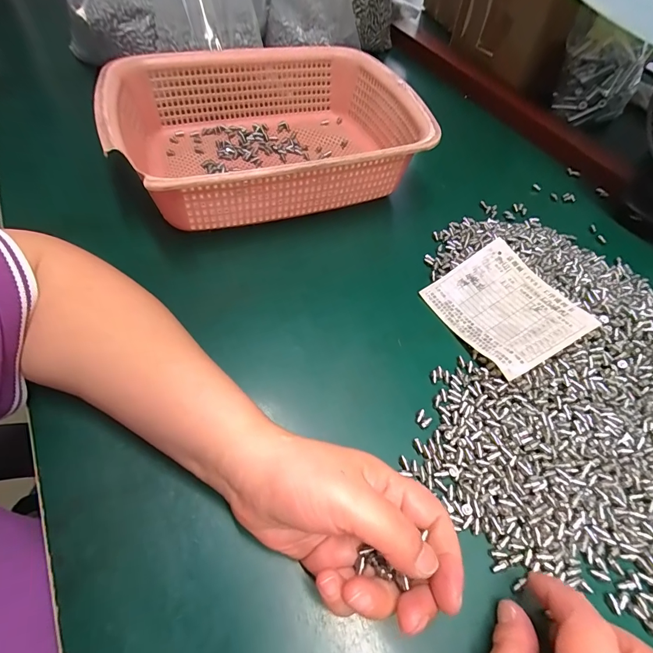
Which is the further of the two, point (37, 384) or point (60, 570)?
point (37, 384)

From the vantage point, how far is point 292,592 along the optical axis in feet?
0.68

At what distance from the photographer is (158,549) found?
0.700ft

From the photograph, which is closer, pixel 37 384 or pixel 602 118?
pixel 37 384

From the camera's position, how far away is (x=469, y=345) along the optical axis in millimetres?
305

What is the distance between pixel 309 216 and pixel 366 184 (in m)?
0.06

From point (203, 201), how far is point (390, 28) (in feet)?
1.62

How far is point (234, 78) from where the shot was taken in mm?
422

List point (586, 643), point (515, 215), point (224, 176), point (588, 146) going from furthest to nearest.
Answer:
point (588, 146) → point (515, 215) → point (224, 176) → point (586, 643)

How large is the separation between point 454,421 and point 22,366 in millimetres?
287

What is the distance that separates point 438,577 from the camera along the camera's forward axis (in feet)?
0.58

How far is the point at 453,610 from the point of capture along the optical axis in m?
0.17

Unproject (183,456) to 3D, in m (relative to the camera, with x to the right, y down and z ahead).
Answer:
(-0.081, 0.074, 0.212)

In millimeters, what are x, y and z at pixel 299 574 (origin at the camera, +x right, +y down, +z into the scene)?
(-16, 142, 213)

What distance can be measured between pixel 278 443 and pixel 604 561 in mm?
212

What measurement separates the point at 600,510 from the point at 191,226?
0.38 metres

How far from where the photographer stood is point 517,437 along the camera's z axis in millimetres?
256

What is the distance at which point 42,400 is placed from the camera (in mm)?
246

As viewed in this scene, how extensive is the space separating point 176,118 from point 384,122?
25.0 cm

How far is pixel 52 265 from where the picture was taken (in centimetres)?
23.1

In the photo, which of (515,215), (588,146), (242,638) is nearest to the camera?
(242,638)

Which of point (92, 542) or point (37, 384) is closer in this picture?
point (92, 542)

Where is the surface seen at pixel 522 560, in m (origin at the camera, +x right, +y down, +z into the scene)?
(0.117, 0.140, 0.223)
